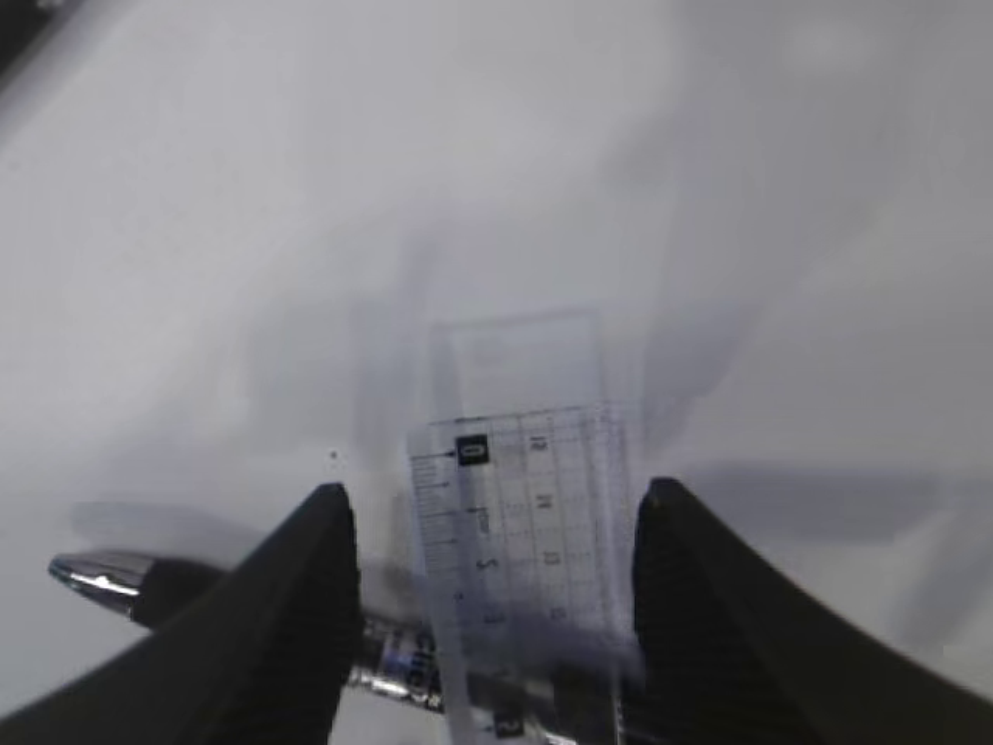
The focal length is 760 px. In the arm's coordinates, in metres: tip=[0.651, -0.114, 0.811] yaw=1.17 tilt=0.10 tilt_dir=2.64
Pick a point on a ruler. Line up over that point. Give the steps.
Ruler: pixel (522, 512)
Where the gripper would land: (490, 459)
Error right in the image ~ 0.005 m
Error up in the image ~ -0.010 m
Image right, in the arm's axes = (cos(yaw), sin(yaw)) = (cos(1.17), sin(1.17)) = (0.390, 0.921)
Image up, in the arm's axes = (-sin(yaw), cos(yaw)) = (-0.921, 0.390)
Move = error right * image right + error up * image up = 0.005 * (0.390, 0.921) + (-0.010) * (-0.921, 0.390) = (0.011, 0.001) m
Target = tip + move = (0.651, -0.114) + (0.011, 0.001) = (0.662, -0.113) m
Distance to move = sqrt(0.011**2 + 0.001**2) = 0.011 m
Lined up before moving (within 0.02 m)? 0.011 < 0.02, so yes
